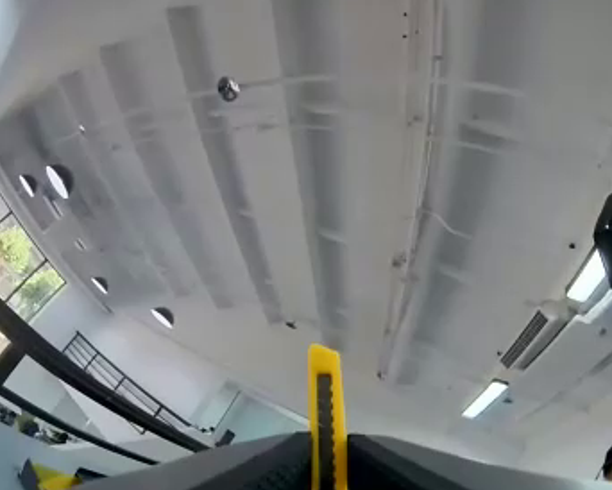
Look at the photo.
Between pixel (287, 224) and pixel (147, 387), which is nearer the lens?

Pixel (287, 224) is closer.

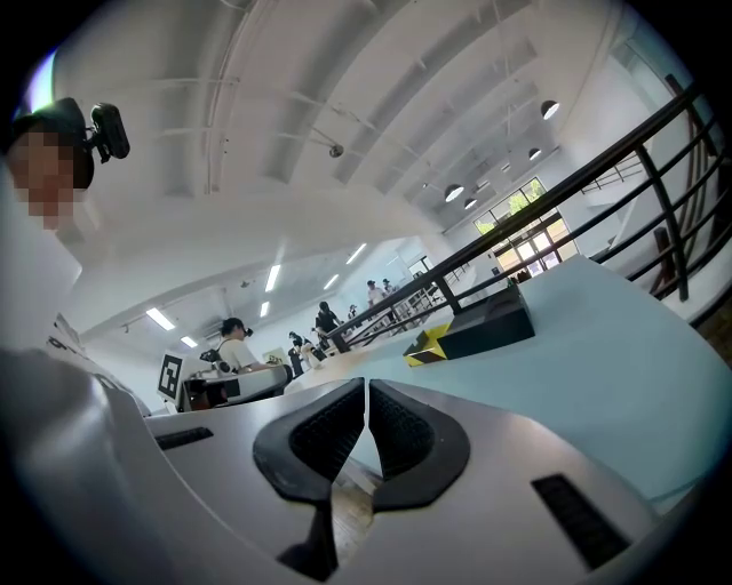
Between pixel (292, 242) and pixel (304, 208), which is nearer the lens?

Pixel (292, 242) is closer.

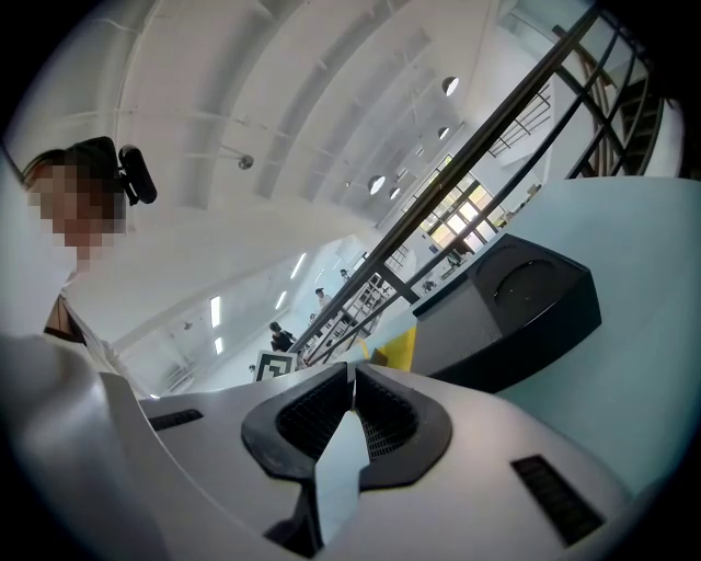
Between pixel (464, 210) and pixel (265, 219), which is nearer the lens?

Pixel (265, 219) is closer.

